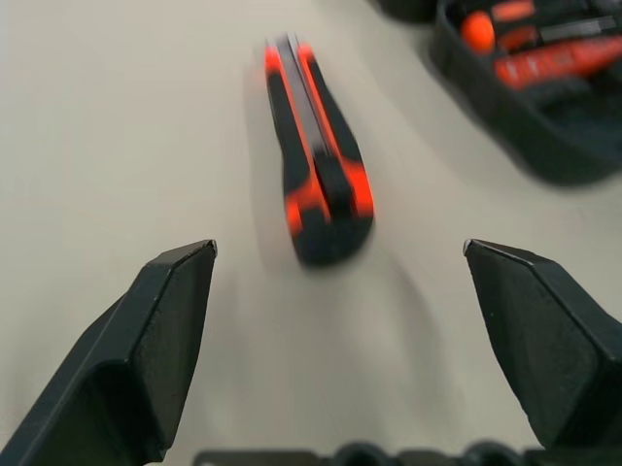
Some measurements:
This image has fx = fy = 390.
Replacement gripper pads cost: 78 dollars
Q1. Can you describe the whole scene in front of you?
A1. Your two dark gripper fingers are open at the lower left and lower right, above a plain, pale surface. An orange and black utility knife lies ahead of them, a little left of the middle. At the top right, part of a dark case holding orange and black items is in view, slightly blurred.

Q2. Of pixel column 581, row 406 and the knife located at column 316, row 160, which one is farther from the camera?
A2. Depth comparison of the knife located at column 316, row 160 and pixel column 581, row 406: the farther is the knife located at column 316, row 160.

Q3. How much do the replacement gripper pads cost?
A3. 78 dollars

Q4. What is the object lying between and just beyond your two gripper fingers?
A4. A utility knife

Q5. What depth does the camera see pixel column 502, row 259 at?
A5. The depth at pixel column 502, row 259 is 8.5 centimetres.

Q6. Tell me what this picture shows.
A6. An orange and black utility knife lies on a pale surface in front of your open gripper, with part of a black tool case at the top right.

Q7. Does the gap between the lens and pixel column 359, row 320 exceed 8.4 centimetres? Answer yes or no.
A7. yes

